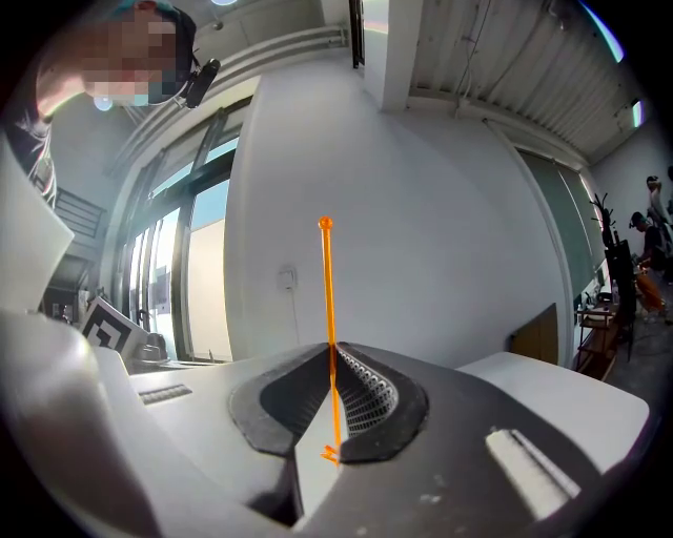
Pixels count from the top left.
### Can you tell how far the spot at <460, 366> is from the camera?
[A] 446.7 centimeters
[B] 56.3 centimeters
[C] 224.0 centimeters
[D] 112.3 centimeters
B

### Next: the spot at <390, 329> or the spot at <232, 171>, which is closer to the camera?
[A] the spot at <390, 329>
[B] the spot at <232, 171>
A

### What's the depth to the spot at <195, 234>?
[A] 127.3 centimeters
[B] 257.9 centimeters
A

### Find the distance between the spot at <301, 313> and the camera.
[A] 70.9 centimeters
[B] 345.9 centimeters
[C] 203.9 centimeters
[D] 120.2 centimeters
A

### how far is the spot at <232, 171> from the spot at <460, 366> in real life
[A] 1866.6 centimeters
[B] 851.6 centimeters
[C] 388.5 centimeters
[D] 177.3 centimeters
D

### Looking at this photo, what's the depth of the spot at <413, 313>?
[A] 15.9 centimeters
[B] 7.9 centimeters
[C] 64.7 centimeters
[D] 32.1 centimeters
C

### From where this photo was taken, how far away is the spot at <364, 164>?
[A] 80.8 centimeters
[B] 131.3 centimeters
A

